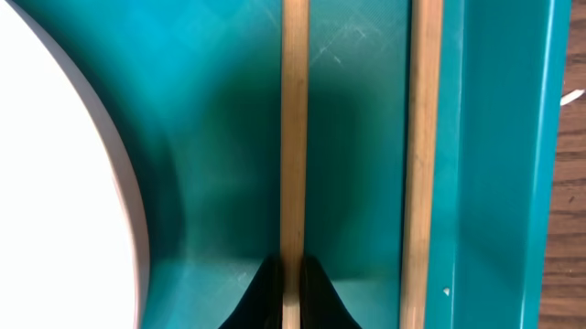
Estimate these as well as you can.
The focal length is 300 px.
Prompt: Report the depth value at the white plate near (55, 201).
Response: Depth: 90 millimetres.

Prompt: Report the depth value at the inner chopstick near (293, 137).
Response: Depth: 85 millimetres.

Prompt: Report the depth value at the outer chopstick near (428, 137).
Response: Depth: 83 millimetres.

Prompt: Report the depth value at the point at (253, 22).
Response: Depth: 83 millimetres.

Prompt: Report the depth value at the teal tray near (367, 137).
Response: Depth: 88 millimetres.

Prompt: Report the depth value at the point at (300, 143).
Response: Depth: 85 millimetres.

